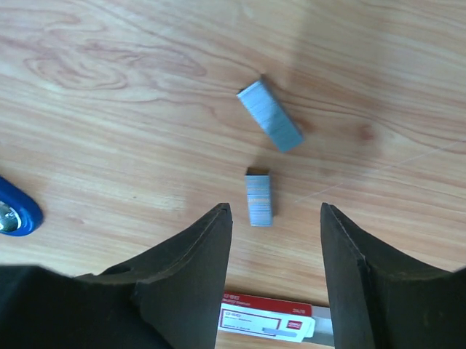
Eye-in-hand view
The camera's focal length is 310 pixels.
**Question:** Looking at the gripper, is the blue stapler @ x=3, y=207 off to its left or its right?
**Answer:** left

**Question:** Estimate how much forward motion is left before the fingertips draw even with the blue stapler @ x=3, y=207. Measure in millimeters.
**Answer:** 17 mm

